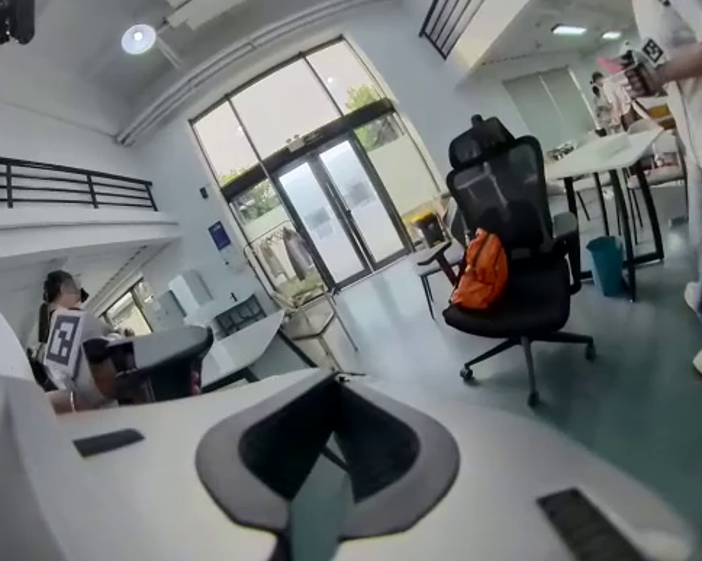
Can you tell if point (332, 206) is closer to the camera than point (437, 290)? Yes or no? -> No.
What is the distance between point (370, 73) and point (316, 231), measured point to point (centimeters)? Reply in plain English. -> Close to 321 cm.
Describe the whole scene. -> The view is tilted and shows a high-ceilinged room with white walls, tall glass doors and balcony railings. A black office chair with a bag on its seat stands near the middle, with tables and people to the left and right. Parts of the gripper fill the foreground.
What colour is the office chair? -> Black.
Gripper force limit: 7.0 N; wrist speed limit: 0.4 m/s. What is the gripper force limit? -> 7.0 N.
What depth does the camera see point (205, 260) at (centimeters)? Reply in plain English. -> 343 cm from the camera.
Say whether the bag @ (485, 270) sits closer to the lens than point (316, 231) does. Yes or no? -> Yes.
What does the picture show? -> A gripper's view of a bright indoor workspace with an office chair, tables, people and tall glass doors.
